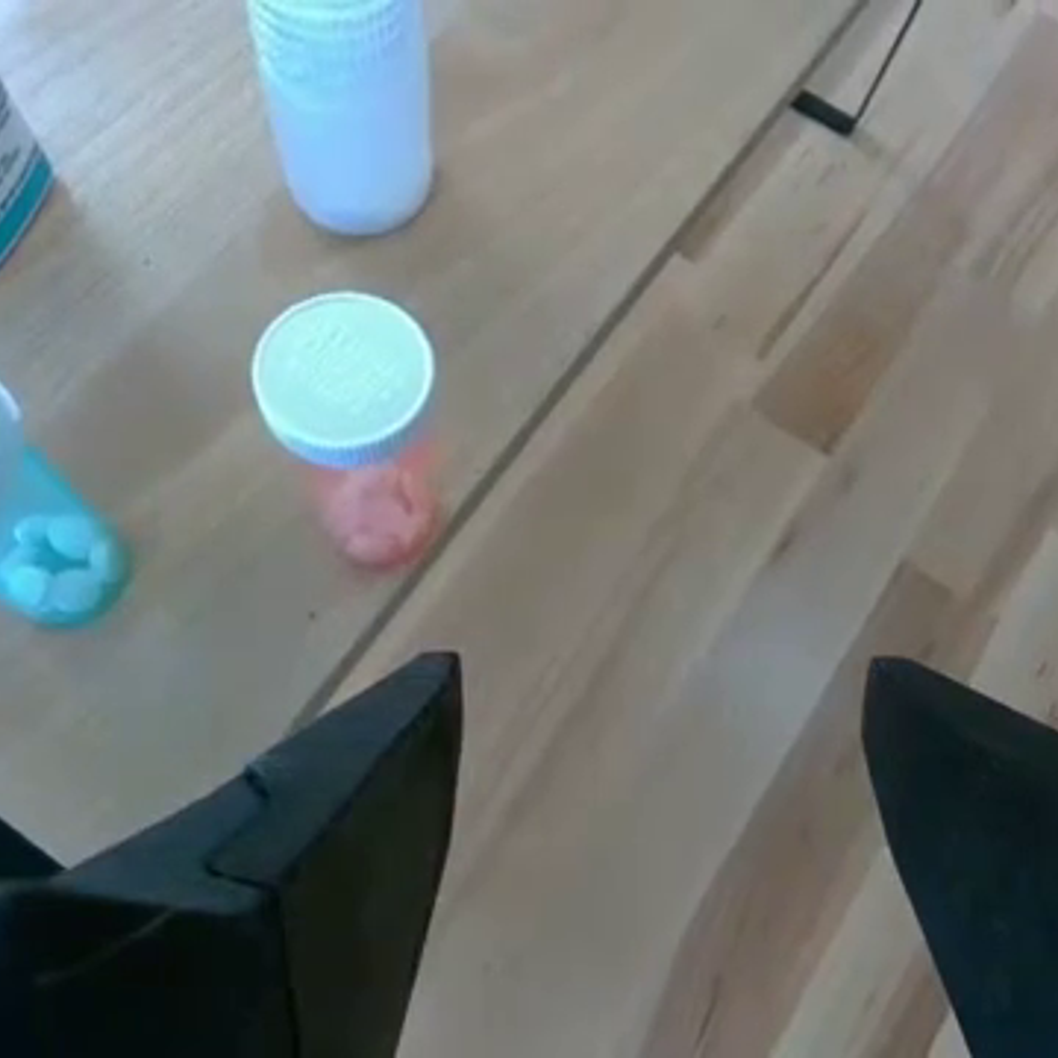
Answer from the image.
Can you estimate how wide the pink bottle seen at (342, 354) actually is?
Answer:
approx. 21 millimetres
The pink bottle seen at (342, 354) or the white bottle seen at (342, 48), farther from camera?
Answer:
the white bottle
